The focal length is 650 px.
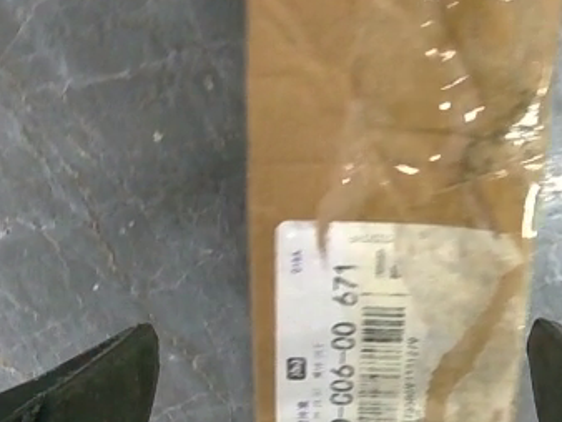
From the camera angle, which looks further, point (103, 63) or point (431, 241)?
point (103, 63)

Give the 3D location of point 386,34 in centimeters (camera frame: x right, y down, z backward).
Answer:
(2.4, -4.0, -14.9)

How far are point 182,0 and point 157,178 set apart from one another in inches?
2.38

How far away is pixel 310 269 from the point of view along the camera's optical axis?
0.537ft

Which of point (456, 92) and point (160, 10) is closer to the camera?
point (456, 92)

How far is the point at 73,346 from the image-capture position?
25.9 centimetres

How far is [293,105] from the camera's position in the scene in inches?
6.02

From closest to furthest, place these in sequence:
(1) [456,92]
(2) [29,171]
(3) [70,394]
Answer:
(3) [70,394], (1) [456,92], (2) [29,171]

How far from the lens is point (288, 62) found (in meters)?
0.150

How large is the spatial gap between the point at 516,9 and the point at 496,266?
0.061m

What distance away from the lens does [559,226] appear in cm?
22.9

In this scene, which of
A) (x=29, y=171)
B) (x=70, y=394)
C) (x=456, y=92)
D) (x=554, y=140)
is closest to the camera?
(x=70, y=394)

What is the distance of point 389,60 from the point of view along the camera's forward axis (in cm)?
15.0

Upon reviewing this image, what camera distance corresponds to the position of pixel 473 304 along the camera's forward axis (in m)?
0.162

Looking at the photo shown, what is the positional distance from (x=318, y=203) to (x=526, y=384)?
0.463 ft

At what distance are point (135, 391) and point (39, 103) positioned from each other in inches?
5.25

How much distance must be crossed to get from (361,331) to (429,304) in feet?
0.063

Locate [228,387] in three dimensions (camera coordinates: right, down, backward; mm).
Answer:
(-21, 70, -258)

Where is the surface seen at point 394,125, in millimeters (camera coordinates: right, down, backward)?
(27, -20, -154)

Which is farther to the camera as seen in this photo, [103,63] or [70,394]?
[103,63]

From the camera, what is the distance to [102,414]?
0.119m

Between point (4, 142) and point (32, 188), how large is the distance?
0.060ft

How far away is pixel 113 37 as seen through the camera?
22.6 centimetres
